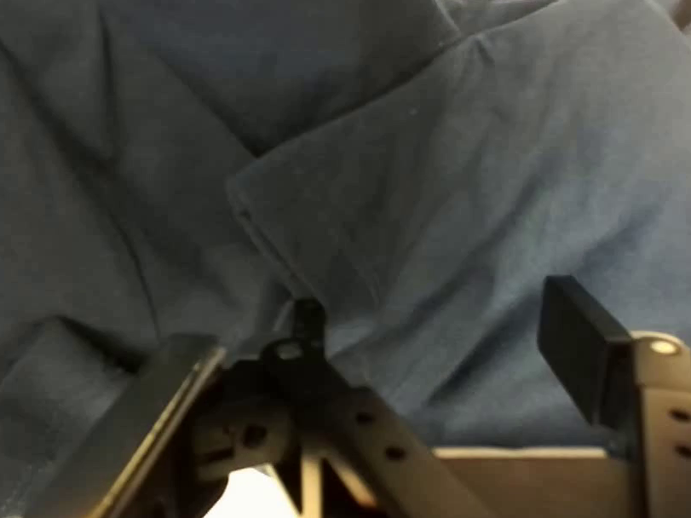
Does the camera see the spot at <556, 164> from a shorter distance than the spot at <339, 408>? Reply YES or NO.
NO.
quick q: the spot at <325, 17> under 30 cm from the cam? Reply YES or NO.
YES.
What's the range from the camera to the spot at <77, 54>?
It's roughly 16.6 cm from the lens.
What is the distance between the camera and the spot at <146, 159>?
The camera is 17.6 cm from the spot at <146, 159>.
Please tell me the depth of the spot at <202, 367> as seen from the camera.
11.2 cm from the camera.
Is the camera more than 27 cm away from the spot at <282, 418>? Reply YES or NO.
NO.
